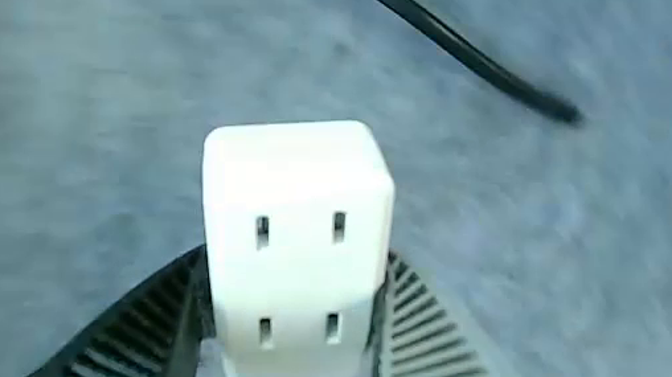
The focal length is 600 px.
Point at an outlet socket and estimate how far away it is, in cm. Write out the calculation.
Pixel: (298, 208)
Edges: (208, 259), (387, 250)
Size in pixels = √((387 − 208)² + (259 − 250)²) = 179 px
Physical size ≈ 3.4 cm
Depth = focal length × physical size ÷ size in pixels = 600 × 3.4 ÷ 179 = 11.4 cm
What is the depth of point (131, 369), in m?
0.094
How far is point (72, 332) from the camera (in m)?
0.254
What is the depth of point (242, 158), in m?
0.113
